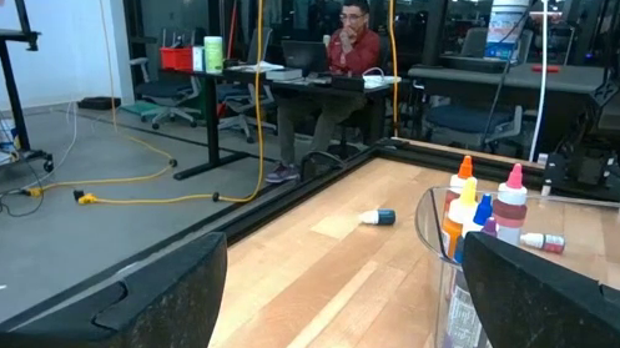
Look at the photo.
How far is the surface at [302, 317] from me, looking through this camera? 36.6 cm.
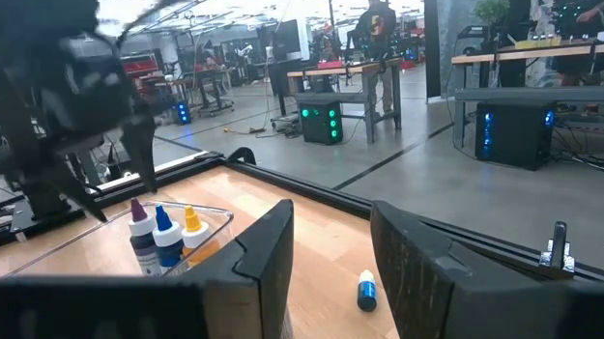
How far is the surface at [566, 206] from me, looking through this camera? 184.5 cm.
